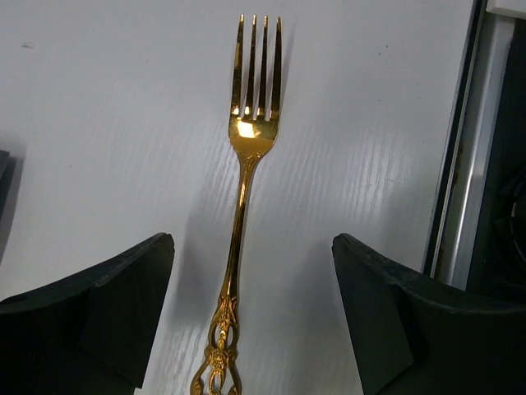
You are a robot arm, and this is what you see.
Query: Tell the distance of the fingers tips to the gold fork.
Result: Approx. 2.1 inches
